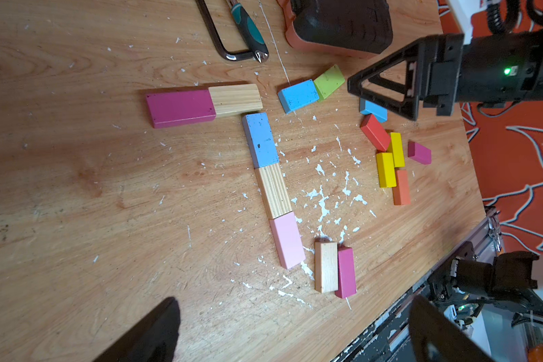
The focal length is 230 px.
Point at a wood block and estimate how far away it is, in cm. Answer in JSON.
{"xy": [268, 174], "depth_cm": 27.6}
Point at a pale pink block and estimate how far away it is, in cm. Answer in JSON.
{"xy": [282, 225], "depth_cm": 27.8}
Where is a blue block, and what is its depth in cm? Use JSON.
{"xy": [298, 96], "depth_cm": 31.5}
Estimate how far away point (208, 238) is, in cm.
24.4
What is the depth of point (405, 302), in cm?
40.9
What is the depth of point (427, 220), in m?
0.470
